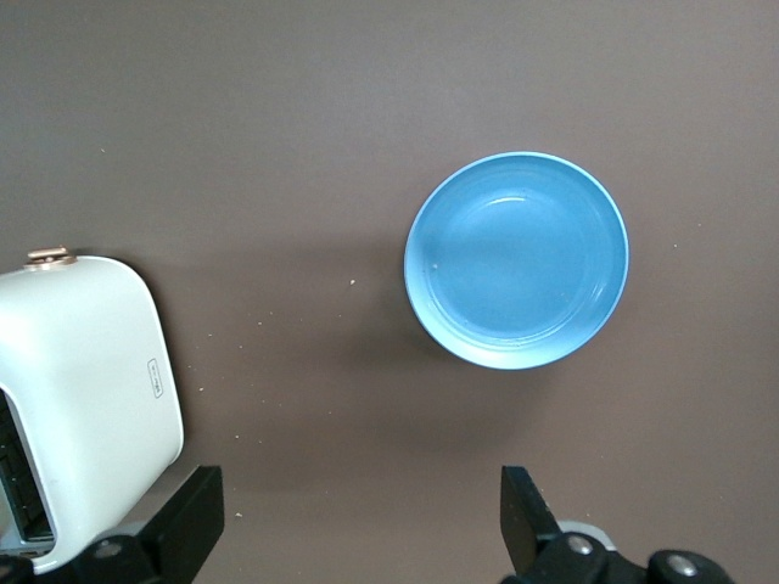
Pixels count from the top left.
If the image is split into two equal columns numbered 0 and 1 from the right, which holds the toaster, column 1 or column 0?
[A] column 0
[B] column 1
[B] column 1
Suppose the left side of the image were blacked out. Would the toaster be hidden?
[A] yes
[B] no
[A] yes
